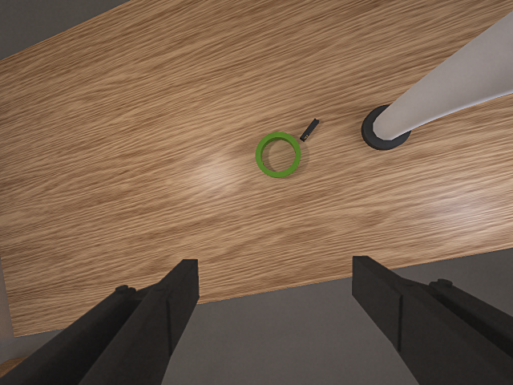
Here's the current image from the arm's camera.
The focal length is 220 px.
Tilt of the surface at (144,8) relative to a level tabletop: 0°
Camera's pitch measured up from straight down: 10°
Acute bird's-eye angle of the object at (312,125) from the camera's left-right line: 52°
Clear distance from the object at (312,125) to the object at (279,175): 0.01m
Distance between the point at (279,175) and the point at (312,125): 0.13m
